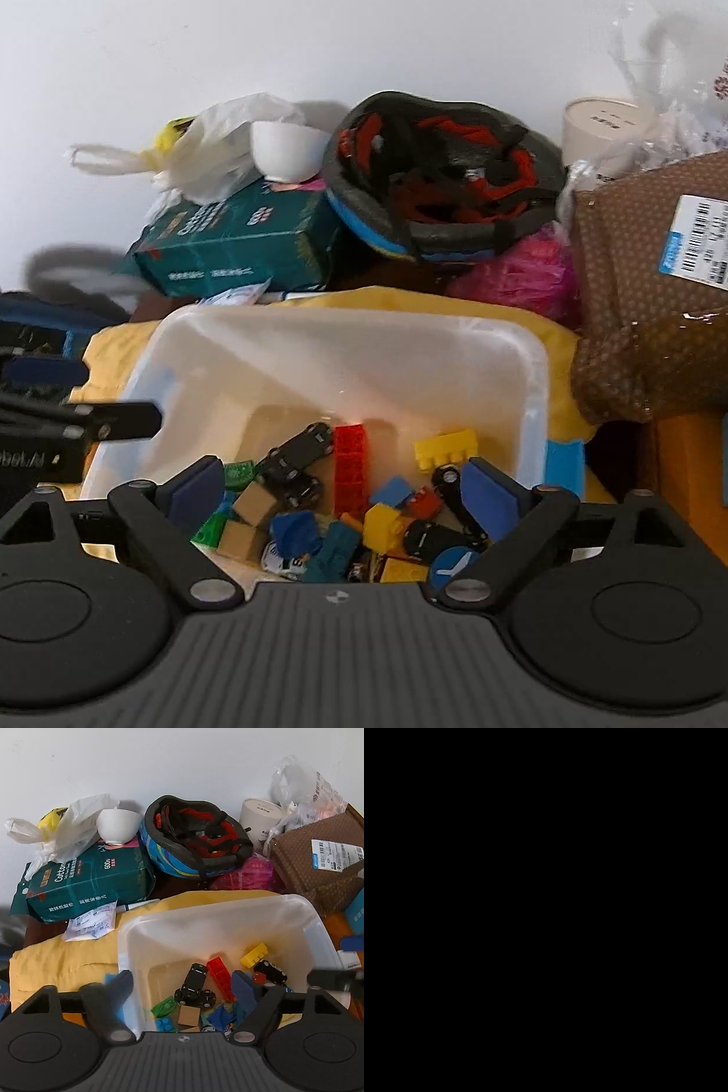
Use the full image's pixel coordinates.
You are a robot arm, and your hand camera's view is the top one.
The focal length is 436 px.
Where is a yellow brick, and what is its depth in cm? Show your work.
Location: (445, 448)
Opposite edges: (416, 460), (477, 440)
Size in pixels = √((477 - 416)² + (460 - 440)²) = 64 px
Real size ≈ 4.9 cm
Distance = focal length · real size / size in pixels = 436 · 4.9 / 64 = 33.4 cm
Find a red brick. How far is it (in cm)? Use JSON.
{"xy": [349, 466], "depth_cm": 34.4}
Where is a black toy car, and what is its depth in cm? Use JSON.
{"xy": [296, 466], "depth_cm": 35.4}
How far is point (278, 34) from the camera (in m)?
0.405
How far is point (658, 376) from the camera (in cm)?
21.4
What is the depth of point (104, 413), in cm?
16.7
